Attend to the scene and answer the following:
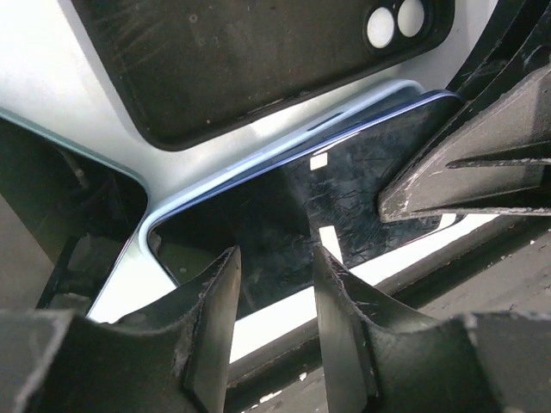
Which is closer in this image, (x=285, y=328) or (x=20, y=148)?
(x=20, y=148)

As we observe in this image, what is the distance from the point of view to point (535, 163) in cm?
13.1

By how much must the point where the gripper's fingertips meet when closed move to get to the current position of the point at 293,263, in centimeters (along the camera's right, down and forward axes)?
(0.9, 0.9, 1.8)

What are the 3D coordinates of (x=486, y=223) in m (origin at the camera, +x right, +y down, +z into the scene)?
(0.152, 0.010, 0.244)

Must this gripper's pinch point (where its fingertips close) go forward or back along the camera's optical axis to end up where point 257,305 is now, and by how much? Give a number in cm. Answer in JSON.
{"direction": "forward", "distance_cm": 2.2}

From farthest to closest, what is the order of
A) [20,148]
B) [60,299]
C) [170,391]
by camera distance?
1. [60,299]
2. [20,148]
3. [170,391]

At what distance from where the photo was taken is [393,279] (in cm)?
22.9

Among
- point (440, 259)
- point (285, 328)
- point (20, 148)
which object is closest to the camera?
point (20, 148)

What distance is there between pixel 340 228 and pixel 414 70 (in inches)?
3.53

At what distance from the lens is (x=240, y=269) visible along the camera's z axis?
147 millimetres

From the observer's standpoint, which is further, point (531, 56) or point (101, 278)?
point (101, 278)

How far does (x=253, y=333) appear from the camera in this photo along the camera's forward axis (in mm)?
196

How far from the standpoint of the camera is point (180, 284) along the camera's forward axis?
5.94 inches

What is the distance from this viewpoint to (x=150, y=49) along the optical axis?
12.1 cm

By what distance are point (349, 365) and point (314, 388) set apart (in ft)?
0.62

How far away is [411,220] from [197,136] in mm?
114

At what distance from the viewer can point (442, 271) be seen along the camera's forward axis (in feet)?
0.82

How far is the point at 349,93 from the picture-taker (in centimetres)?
16.1

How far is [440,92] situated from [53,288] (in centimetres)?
17.7

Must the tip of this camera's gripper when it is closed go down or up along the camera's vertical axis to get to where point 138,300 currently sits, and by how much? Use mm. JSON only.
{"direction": "down", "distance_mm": 26}

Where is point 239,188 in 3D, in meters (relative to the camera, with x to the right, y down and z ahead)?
(-0.016, -0.008, 0.139)

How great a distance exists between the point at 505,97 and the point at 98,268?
6.70 inches

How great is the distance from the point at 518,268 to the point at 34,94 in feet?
1.11

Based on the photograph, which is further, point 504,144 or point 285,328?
point 285,328

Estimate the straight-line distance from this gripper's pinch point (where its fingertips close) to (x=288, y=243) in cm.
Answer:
1.3

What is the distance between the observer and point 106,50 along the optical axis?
116 mm

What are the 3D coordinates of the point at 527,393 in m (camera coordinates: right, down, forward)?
(0.022, 0.016, 0.029)
